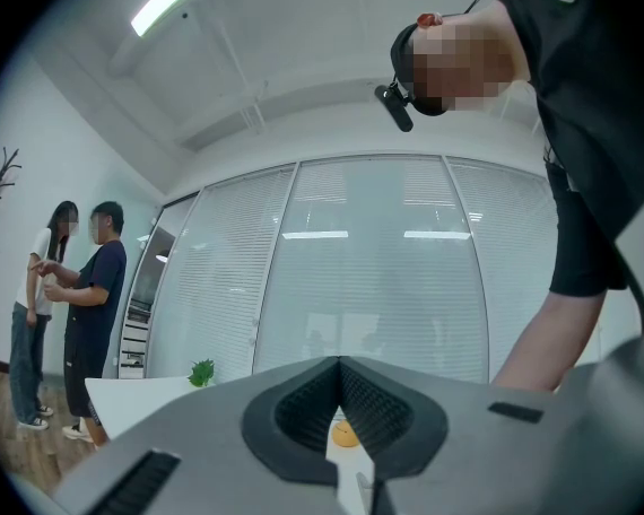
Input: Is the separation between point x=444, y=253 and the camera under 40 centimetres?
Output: no
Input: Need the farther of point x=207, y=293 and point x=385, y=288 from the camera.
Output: point x=207, y=293
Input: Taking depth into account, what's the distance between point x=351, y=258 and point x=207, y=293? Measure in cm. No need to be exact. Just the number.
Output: 92
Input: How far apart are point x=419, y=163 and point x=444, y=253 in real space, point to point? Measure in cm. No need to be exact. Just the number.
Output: 71
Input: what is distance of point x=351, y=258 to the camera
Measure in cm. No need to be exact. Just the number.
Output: 83
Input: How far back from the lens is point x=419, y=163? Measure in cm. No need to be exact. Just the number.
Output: 101
